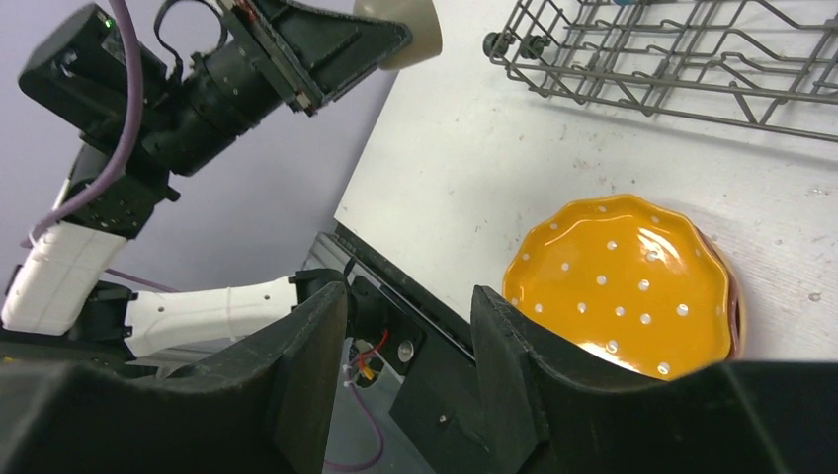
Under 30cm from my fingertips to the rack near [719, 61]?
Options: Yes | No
No
